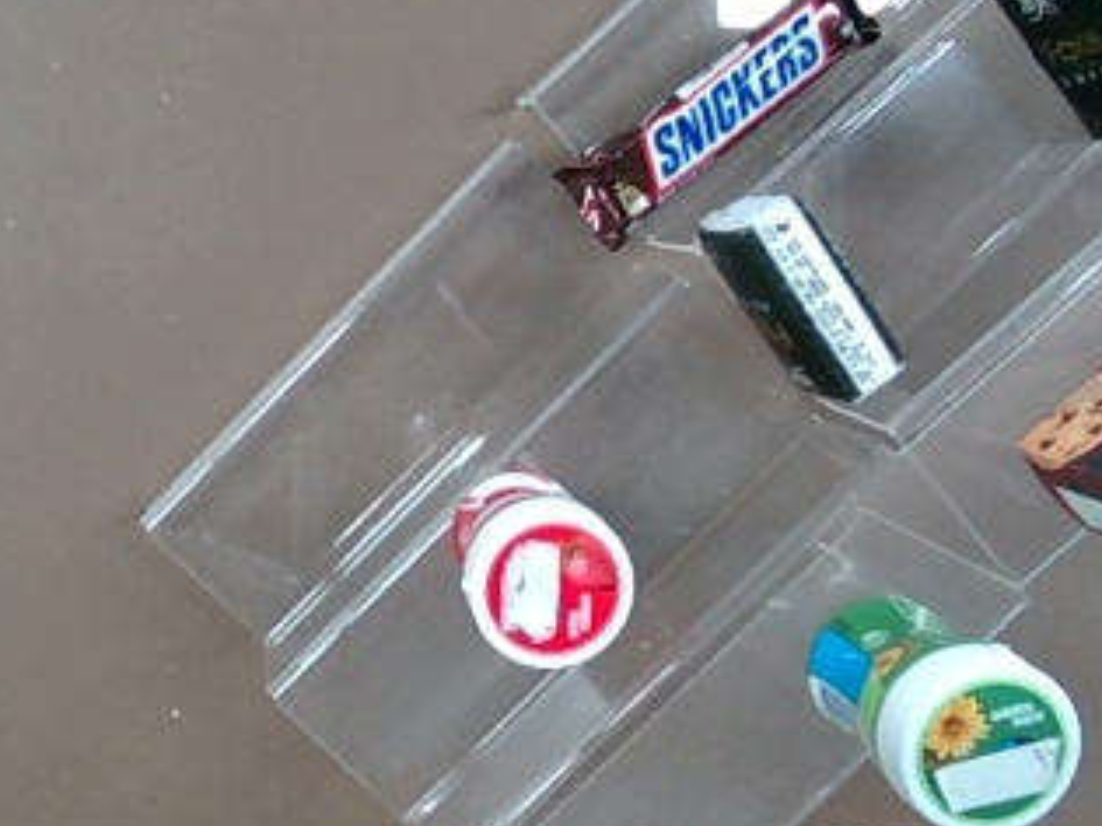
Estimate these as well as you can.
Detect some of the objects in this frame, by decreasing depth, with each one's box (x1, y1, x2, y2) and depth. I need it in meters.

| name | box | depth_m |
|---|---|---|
| chocolate candy bar | [700, 196, 903, 402] | 0.422 |
| white red-labeled jar | [451, 469, 637, 668] | 0.414 |

